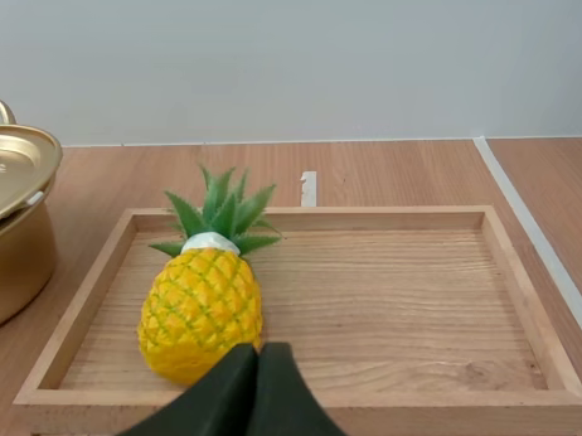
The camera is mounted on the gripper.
- I'd like to know which is nearer the camera: point (18, 286) or point (515, 63).
- Point (18, 286).
- Depth to point (280, 392), please. A rough figure will do.
- 3 inches.
- Point (435, 180) nearer to the lens than point (247, 303)?
- Nope.
- Is distance camera to point (34, 192) smaller than 30 inches?
- Yep.
- Determine whether point (461, 223) is positioned at a distance of less than 6.4 inches from the camera.
- Nope.
- how far point (34, 192) from point (280, 392)
A rough figure will do.
- 10 inches.
